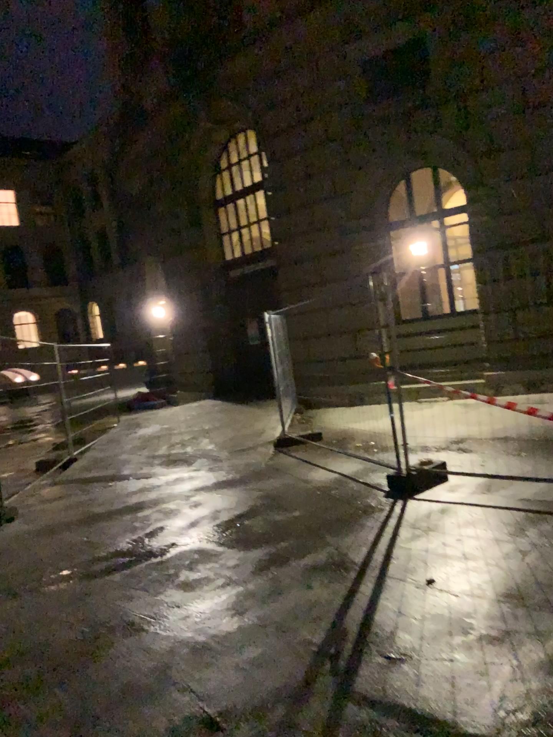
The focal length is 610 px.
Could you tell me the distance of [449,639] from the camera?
2838 millimetres

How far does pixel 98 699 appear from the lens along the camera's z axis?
8.82 ft

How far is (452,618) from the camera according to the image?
3031 mm

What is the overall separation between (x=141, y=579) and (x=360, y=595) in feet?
5.00

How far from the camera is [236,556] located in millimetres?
4281

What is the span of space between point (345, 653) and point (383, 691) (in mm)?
346

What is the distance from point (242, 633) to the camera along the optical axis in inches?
123

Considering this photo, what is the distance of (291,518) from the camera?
4988mm

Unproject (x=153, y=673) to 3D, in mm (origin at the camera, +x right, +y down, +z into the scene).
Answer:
(-567, 1451, 2846)

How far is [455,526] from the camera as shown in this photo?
4.34m

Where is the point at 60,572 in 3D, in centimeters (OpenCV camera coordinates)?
(-154, 153, 441)

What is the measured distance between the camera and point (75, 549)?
4934mm

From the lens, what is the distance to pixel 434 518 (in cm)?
457

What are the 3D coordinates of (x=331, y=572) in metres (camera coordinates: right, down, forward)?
(0.35, 1.32, 3.80)
